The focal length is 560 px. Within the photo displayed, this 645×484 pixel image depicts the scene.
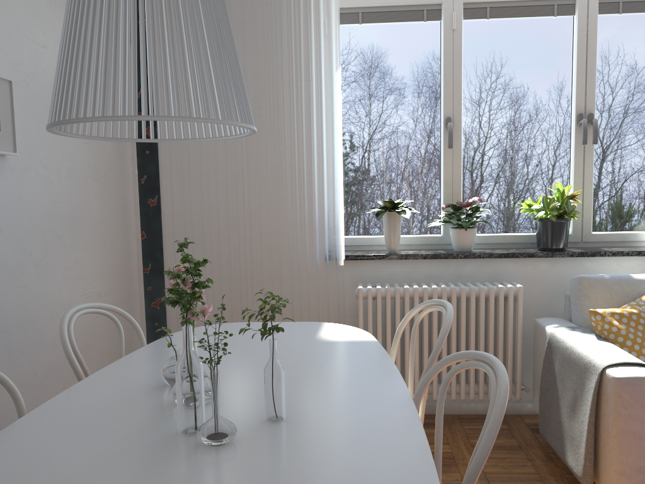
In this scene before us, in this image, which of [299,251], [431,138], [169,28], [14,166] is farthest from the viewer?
[431,138]

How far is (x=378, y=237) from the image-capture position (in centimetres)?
338

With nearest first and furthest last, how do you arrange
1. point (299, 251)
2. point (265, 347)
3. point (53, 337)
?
point (265, 347), point (53, 337), point (299, 251)

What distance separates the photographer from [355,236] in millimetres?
3395

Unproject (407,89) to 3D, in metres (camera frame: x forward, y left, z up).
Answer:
(3.32, -0.50, 0.96)

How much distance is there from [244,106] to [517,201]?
2.85 meters

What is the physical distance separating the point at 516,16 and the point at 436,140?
83 centimetres

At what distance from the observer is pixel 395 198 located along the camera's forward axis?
339cm

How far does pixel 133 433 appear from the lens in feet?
3.95

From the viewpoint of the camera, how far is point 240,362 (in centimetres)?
171

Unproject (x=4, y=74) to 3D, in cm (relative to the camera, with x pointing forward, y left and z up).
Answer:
(204, 116, 65)

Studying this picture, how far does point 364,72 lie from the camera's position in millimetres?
3320

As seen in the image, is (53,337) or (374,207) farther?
(374,207)

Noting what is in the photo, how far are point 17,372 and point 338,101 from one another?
6.52ft

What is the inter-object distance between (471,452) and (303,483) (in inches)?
79.1

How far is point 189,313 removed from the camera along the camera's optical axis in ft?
4.45

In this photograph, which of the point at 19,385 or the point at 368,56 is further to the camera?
the point at 368,56

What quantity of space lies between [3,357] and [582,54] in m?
3.26

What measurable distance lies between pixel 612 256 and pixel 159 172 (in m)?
2.55

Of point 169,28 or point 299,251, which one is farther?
point 299,251

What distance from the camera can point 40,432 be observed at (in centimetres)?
122

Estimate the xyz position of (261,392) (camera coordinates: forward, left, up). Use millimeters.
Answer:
(1440, 158, -362)

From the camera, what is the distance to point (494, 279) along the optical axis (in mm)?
3147
